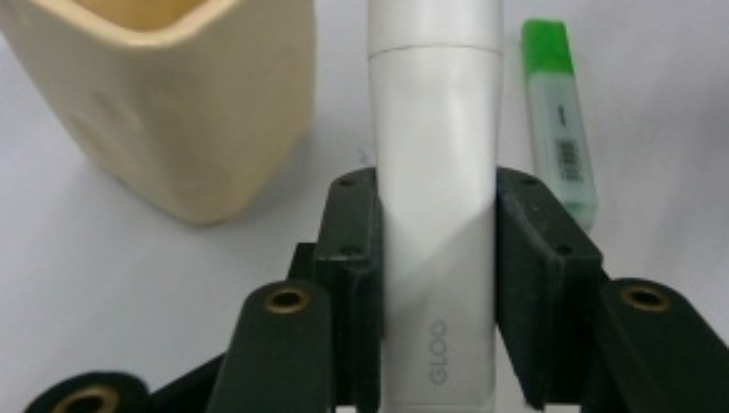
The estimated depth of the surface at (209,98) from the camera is 16.2 cm.
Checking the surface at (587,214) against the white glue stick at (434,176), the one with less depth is the white glue stick at (434,176).
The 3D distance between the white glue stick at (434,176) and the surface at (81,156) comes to 21.5 cm.
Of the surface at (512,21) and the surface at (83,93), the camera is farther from the surface at (512,21).
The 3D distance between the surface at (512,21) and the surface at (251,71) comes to 19.7 cm.
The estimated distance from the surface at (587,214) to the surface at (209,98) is 16.9 cm.
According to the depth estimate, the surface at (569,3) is 32.4 cm from the camera.
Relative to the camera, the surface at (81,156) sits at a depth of 24.9 cm.
